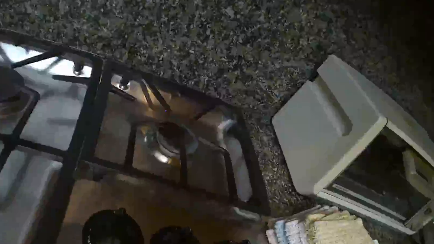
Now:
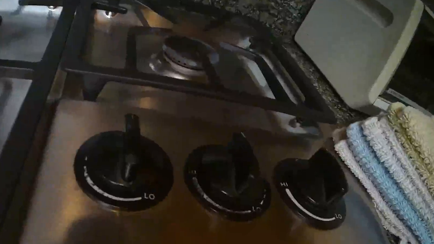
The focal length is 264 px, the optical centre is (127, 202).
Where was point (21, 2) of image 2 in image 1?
[54, 73]
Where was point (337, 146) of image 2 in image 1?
[268, 232]
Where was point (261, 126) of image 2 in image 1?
[212, 212]
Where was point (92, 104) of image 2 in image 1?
[97, 184]
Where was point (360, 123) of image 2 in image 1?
[285, 222]
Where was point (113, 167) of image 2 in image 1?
[105, 239]
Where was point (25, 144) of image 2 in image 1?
[54, 221]
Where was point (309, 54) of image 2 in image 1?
[279, 139]
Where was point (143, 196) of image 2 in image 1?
out of view
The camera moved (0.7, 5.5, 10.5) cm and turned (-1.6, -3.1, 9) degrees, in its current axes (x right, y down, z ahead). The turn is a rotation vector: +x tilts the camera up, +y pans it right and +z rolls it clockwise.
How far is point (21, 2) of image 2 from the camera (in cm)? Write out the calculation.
Match in image 1: (54, 73)
Lens distortion: too large to triangulate
Depth by eye ≈ 27.6 cm
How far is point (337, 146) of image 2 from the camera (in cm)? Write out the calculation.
Match in image 1: (268, 232)
Lens distortion: too large to triangulate
Depth by eye ≈ 23.2 cm
